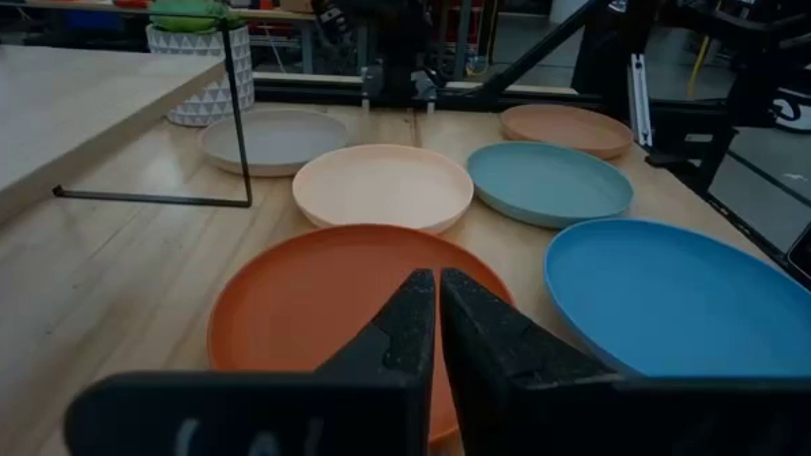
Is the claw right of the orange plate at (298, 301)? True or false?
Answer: True
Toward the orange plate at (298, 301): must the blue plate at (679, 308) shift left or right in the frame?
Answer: left
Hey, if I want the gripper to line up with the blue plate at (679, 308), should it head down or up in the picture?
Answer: down
